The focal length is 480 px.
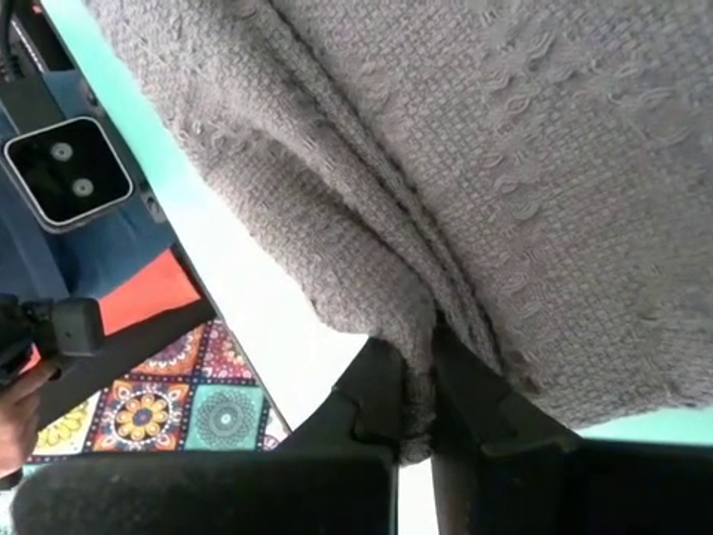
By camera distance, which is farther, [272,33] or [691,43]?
[272,33]

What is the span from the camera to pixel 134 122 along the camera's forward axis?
0.243 metres

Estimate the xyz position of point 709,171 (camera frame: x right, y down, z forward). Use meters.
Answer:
(0.060, -0.016, 0.082)

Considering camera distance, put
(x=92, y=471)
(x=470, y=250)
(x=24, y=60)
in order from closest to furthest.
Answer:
(x=92, y=471) → (x=470, y=250) → (x=24, y=60)

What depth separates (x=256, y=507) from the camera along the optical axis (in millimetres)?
34

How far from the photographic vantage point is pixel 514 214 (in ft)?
0.335

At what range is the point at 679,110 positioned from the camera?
82mm

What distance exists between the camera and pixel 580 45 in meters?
0.087

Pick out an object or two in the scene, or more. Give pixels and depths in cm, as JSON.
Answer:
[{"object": "towel", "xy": [430, 320], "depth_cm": 10.2}]

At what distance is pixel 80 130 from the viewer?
24.4cm

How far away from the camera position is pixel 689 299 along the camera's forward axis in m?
0.091

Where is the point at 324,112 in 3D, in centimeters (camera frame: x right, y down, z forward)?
(-0.7, -3.6, 11.0)

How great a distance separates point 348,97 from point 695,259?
0.257 ft

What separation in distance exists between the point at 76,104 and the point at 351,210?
8.58 inches

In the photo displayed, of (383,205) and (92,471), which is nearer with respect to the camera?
(92,471)

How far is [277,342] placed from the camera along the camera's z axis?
252 mm
